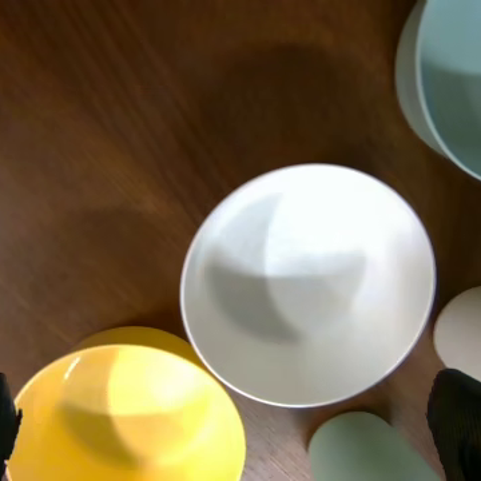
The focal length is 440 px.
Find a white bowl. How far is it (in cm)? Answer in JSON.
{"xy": [307, 278], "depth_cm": 24.9}
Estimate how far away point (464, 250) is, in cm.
25.3
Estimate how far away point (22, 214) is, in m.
0.231
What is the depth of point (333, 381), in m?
0.227
